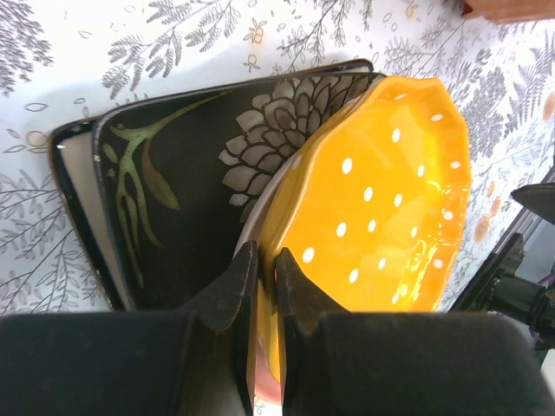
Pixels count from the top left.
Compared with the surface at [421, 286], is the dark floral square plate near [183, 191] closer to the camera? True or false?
true
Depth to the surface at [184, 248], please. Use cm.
18.5
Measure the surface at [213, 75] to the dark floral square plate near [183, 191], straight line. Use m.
0.070
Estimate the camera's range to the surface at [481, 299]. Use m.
0.503
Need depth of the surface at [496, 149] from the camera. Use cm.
42.6
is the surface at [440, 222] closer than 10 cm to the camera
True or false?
false
